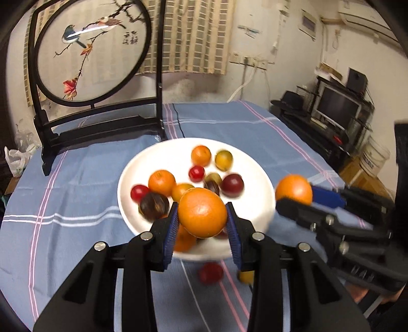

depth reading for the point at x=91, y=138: 329mm.
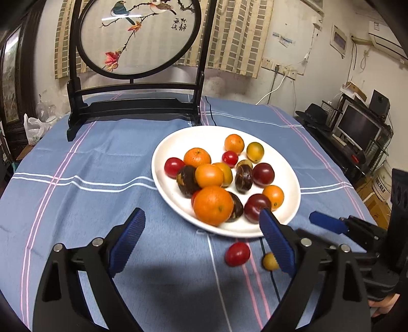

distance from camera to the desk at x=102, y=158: 258mm.
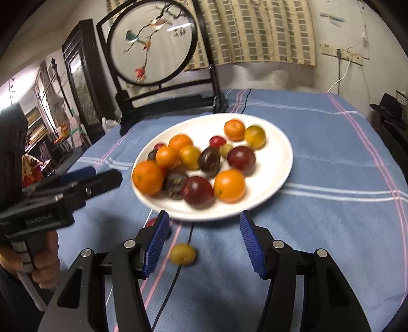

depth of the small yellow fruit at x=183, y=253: 141mm.
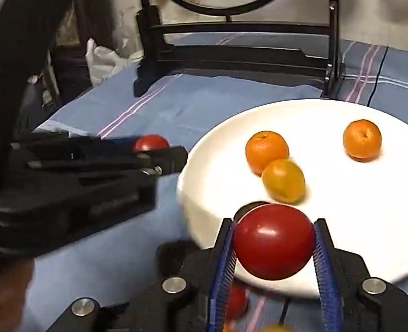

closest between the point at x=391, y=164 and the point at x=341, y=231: The point at x=341, y=231.
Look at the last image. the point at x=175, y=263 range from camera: 237mm.
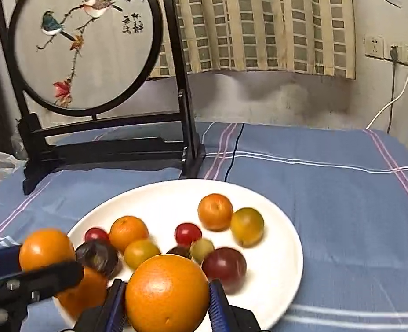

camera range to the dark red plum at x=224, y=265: 222mm.
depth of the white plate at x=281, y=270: 238mm.
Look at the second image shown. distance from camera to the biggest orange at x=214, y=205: 155mm.
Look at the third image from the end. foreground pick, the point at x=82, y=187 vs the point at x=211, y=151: The point at x=82, y=187.
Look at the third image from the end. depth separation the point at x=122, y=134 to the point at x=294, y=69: 230mm.
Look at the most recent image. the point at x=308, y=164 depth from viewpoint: 463mm.
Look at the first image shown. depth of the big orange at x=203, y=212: 97mm.
